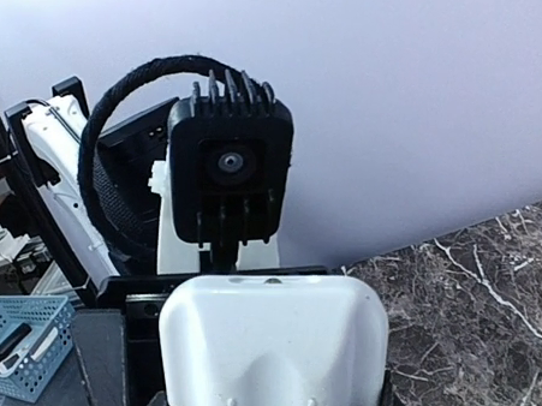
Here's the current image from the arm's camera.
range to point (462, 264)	57.1 centimetres
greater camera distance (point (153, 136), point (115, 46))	Point (115, 46)
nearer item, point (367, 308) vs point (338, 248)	Point (367, 308)
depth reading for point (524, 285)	48.8 centimetres
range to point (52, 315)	72.9 centimetres
